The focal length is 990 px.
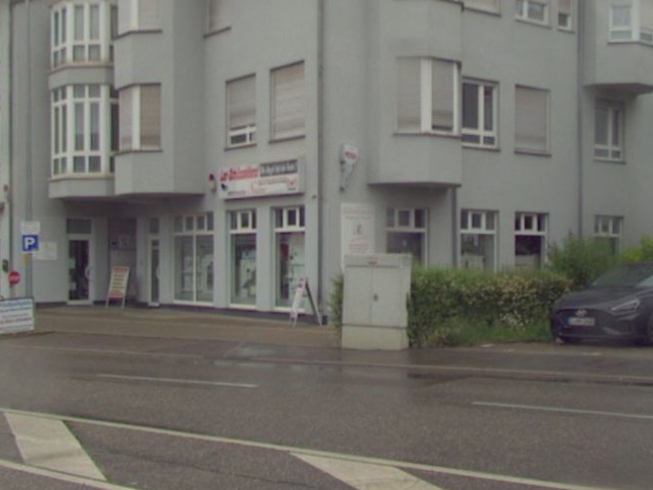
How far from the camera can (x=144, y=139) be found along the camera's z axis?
25709mm

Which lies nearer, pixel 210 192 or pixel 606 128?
pixel 210 192

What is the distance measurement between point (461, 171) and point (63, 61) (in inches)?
467

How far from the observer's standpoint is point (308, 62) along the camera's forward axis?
22555 millimetres

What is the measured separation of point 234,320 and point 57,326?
454 centimetres

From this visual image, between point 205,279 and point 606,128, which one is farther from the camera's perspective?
point 606,128

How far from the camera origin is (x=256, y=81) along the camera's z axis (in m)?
24.2

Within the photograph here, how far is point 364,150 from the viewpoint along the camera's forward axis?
891 inches

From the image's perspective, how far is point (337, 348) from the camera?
17.7 m

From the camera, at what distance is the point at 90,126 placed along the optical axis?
89.2ft

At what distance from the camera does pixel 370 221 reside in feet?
74.5

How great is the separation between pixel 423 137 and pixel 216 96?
6.27m

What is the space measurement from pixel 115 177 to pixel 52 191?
2250mm

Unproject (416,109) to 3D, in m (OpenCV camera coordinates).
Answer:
(2.03, -2.95, 22.30)

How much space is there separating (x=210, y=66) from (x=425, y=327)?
38.8 ft

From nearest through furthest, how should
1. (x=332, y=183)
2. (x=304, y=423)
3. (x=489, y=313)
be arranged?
(x=304, y=423), (x=489, y=313), (x=332, y=183)

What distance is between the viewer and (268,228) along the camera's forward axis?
2380 centimetres

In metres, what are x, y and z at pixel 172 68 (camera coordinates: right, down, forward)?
(-3.96, -4.41, 25.56)

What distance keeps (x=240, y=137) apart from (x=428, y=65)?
5.35m

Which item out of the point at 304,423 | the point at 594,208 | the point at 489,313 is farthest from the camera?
the point at 594,208

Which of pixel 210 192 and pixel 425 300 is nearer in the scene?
pixel 425 300

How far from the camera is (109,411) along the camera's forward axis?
10438 millimetres

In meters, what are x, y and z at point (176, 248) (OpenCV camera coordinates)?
(-4.21, 0.10, 27.75)
